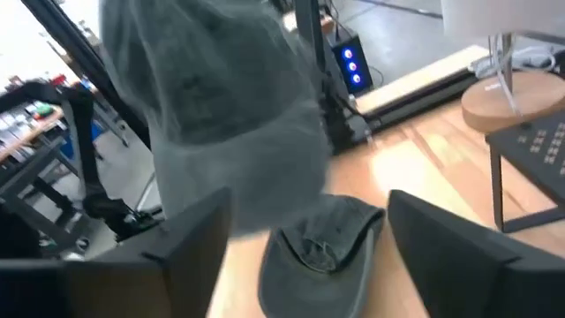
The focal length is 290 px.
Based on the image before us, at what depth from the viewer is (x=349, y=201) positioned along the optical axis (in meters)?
0.484

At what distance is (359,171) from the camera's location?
567mm

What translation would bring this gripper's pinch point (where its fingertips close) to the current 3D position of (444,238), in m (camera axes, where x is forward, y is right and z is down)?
(-0.034, 0.032, 0.002)

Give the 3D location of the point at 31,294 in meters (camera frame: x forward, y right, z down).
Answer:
(0.037, -0.033, 0.018)

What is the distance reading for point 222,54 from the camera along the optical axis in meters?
0.152

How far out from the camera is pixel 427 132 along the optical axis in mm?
561

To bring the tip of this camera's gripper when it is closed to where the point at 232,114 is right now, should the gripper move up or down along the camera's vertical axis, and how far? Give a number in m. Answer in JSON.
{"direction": "up", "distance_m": 0.044}

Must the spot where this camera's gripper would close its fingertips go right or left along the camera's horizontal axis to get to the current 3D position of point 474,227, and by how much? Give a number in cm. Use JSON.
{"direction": "right", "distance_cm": 3.9}

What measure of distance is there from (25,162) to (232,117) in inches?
161.68

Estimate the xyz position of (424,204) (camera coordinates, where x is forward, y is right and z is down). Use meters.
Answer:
(0.088, 0.044, 0.014)

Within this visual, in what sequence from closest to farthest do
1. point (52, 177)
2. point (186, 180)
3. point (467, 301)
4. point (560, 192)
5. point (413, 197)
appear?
point (467, 301)
point (413, 197)
point (186, 180)
point (560, 192)
point (52, 177)

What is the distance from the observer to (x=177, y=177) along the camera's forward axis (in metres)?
0.161

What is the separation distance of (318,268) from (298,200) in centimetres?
28.7

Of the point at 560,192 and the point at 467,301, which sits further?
the point at 560,192

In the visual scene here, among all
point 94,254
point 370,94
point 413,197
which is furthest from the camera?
point 94,254

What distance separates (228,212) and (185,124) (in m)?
0.076

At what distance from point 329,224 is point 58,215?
4176 millimetres

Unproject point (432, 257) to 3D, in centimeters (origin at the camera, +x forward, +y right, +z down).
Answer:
(8.1, 4.3, 2.8)

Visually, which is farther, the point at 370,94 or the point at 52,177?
the point at 52,177

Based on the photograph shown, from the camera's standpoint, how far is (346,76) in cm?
278.9

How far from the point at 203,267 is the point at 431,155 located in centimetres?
52.0

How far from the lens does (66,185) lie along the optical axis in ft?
12.111

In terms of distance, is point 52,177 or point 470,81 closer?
point 470,81

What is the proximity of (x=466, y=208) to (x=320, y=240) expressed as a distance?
0.217 m

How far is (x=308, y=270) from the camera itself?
0.424m

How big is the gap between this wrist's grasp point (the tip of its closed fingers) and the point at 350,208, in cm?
38.2

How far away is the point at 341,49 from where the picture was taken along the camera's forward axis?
2.675 m
